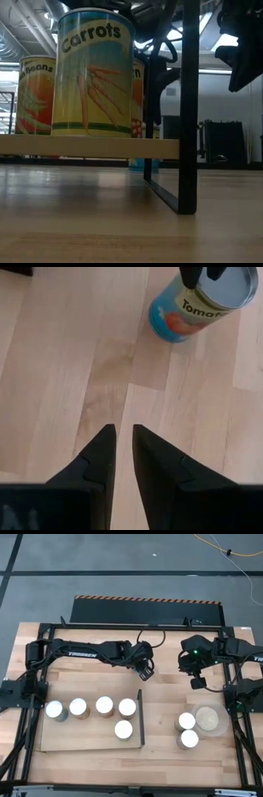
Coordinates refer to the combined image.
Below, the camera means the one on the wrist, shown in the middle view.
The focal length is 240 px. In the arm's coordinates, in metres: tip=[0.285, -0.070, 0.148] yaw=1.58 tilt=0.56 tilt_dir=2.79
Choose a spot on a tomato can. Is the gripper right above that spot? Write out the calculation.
Tomato can: pixel (204, 300)
Going straight down, the gripper lands at: (83, 437)
Offset right in the image ≈ 0.094 m
Offset up in the image ≈ 0.121 m
Image right, in the arm's axes = (cos(yaw), sin(yaw)) = (cos(1.58), sin(1.58)) = (-0.009, 1.000)
Image up, in the arm's axes = (-sin(yaw), cos(yaw)) = (-1.000, -0.009)
Move = offset right · image right + offset up · image up = 0.094 · (-0.009, 1.000) + 0.121 · (-1.000, -0.009) = (-0.122, 0.093) m
New position = tip + move = (0.285, -0.070) + (-0.122, 0.093) = (0.163, 0.023) m
Distance to move = √((-0.122)² + 0.093²) = 0.153 m
Lined up (within 0.02 m)? 0.153 ≥ 0.02, so no
